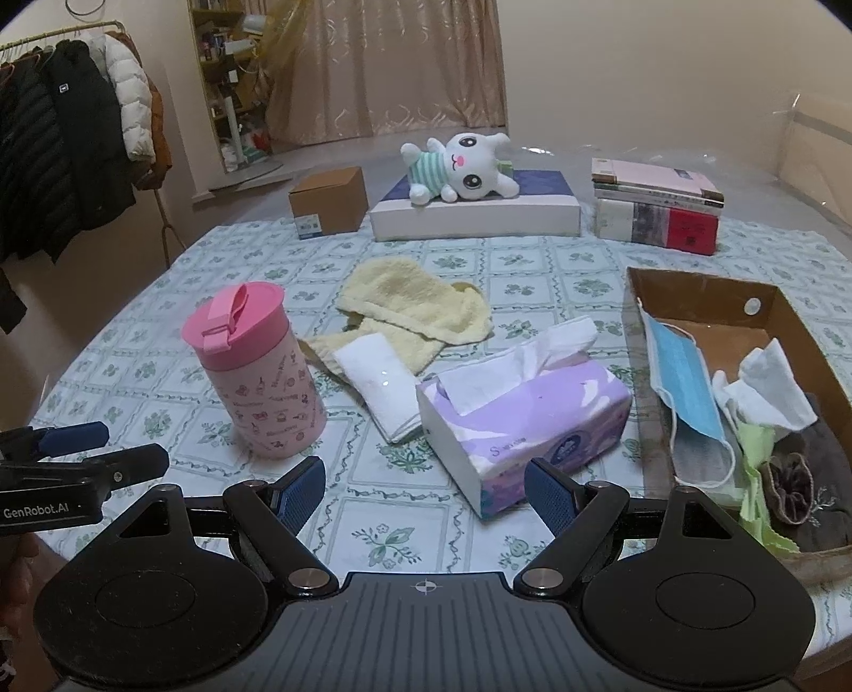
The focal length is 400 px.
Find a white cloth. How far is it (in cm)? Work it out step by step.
Position in the image: (371, 363)
Opposite edges: (363, 398), (408, 370)
Apparent span = √((408 − 363)² + (398 − 370)²) = 53 px
Real span ≈ 4.7 cm
Depth = focal length × real span ÷ apparent span = 400 × 4.7 ÷ 53 = 35.5 cm
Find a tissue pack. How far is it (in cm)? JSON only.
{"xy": [566, 414], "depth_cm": 24.7}
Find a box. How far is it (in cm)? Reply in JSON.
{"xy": [546, 207], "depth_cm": 57.2}
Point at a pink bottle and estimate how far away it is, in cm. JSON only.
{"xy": [240, 335], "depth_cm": 25.4}
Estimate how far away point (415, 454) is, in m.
0.32
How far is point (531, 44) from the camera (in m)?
0.99
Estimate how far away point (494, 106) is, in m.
1.67
